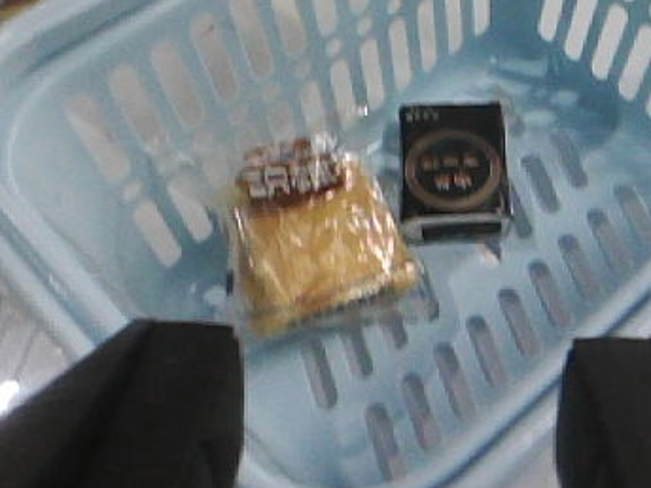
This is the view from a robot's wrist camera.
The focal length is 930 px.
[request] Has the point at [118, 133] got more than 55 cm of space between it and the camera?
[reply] no
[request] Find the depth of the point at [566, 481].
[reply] 10.9 cm
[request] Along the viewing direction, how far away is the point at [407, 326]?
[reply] 45.6 cm
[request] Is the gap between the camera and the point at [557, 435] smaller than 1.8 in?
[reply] no
